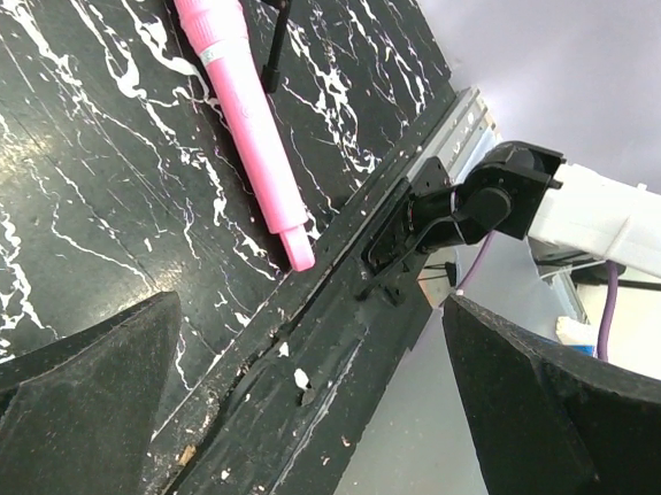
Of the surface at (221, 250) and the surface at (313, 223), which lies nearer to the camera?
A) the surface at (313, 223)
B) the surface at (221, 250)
B
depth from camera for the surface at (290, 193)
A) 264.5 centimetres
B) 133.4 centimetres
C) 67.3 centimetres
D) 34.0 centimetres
D
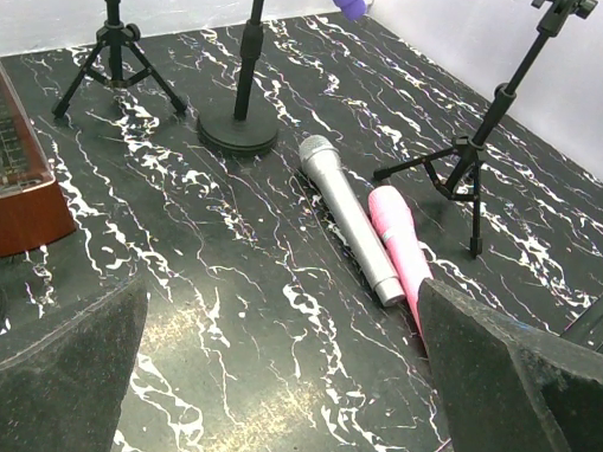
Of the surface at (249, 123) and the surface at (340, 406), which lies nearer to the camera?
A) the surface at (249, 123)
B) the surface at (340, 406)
B
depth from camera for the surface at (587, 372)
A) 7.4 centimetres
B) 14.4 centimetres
A
